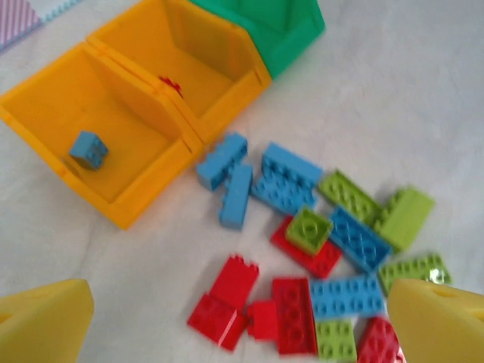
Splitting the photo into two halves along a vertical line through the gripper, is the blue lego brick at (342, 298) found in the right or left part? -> Right
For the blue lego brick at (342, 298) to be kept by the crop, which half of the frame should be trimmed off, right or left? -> Left
